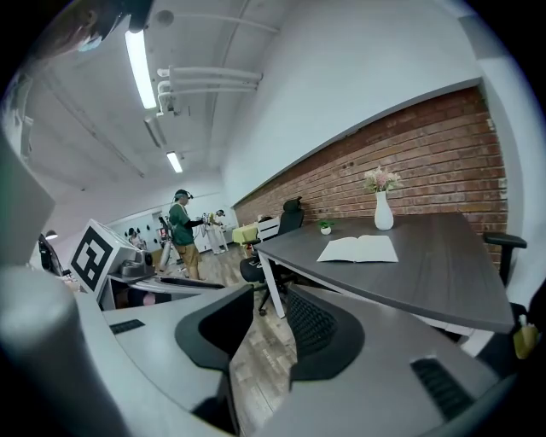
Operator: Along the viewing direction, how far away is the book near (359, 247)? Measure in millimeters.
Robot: 475 millimeters
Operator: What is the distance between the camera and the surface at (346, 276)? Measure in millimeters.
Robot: 353 millimeters
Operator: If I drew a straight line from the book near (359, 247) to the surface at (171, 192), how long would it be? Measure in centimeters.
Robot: 550.2 centimeters
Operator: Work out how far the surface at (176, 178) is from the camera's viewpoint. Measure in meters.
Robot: 4.054 meters
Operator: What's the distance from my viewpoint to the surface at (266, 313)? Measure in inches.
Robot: 46.1 inches
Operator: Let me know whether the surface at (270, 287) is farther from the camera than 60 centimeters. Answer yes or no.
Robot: Yes
